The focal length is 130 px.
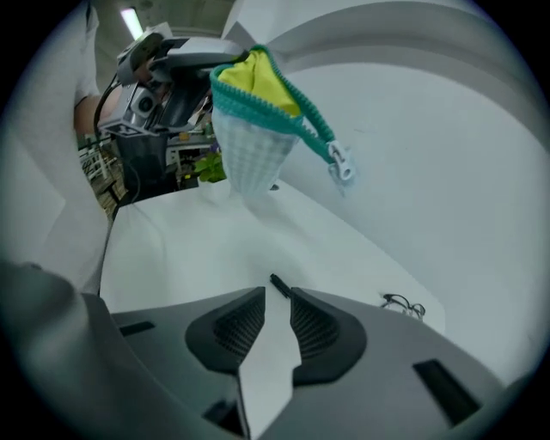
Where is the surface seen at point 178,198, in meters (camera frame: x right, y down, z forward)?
(-0.282, -0.070, 0.314)

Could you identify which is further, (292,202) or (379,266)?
(292,202)

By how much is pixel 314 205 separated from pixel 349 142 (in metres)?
0.294

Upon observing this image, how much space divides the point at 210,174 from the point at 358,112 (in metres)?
0.533

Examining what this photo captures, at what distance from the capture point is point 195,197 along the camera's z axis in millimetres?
330

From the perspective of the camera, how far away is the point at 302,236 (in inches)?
11.47

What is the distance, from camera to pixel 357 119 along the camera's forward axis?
0.351 meters

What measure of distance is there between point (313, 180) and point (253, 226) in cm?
44.0

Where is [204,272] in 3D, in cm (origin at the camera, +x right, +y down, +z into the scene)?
(-11.8, 8.2, 18.7)

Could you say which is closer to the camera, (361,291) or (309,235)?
(361,291)

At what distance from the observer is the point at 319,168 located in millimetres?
554

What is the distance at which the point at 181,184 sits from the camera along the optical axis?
0.889 meters

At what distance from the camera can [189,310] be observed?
55 mm

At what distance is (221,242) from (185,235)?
0.260 ft

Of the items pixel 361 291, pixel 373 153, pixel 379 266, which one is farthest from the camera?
pixel 373 153

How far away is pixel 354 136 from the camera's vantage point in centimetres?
38.4

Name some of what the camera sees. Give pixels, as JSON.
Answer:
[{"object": "pouch", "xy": [251, 149]}]

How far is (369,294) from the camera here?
0.209m
